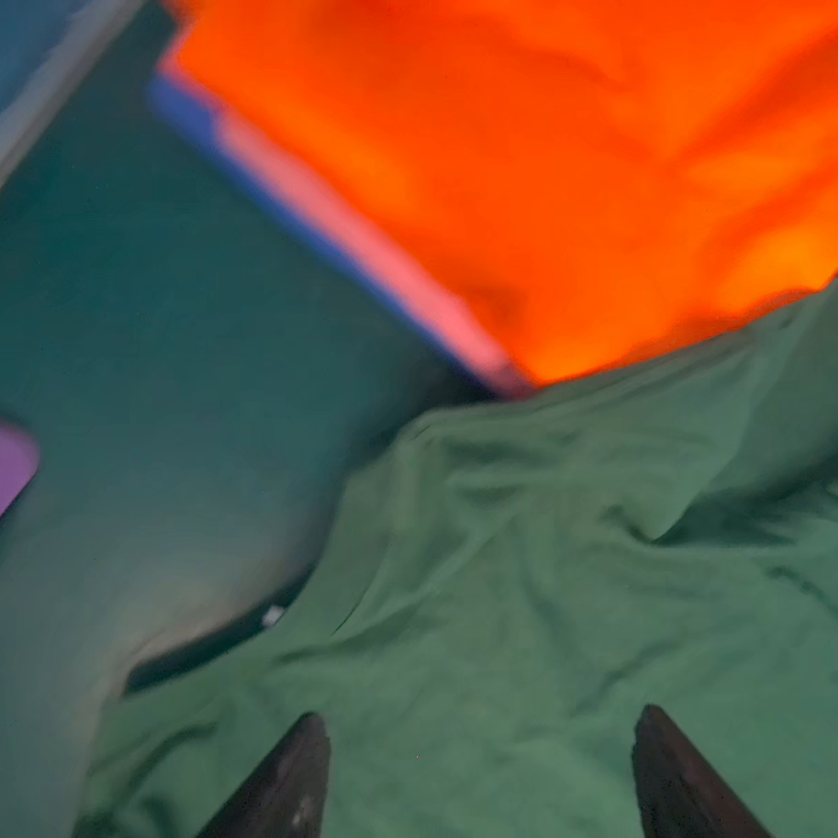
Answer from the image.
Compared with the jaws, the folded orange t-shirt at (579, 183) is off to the right.
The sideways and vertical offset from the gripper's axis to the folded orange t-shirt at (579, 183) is 4 cm right and 9 cm up.
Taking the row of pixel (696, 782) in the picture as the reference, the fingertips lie above it.
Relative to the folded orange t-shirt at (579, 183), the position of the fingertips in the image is lower.
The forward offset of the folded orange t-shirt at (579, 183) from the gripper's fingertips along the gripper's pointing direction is 12 cm.
